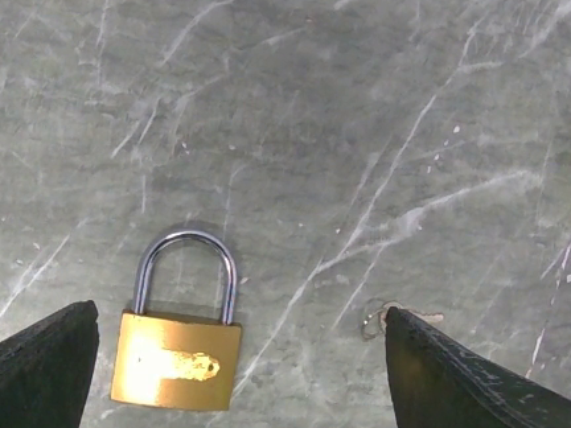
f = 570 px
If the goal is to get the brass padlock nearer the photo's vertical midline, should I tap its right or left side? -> left
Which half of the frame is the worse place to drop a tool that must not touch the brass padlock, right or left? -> left
